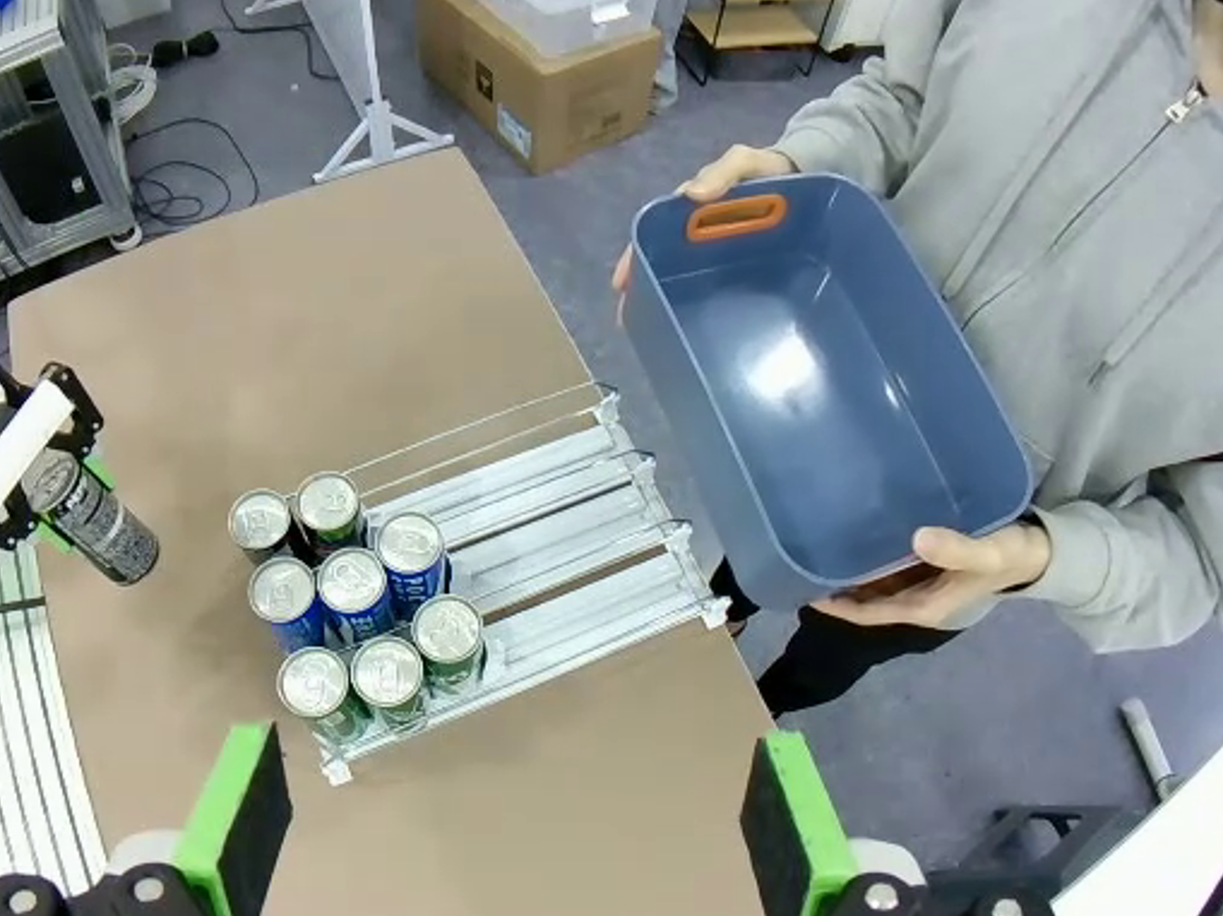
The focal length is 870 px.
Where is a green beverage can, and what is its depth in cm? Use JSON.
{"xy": [318, 693], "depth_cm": 59.7}
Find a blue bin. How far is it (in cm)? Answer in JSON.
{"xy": [834, 417], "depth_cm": 61.9}
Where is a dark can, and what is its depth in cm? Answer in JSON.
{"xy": [78, 506], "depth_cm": 57.5}
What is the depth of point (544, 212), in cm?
211.4
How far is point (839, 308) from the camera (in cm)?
64.4
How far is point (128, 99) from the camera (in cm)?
227.1
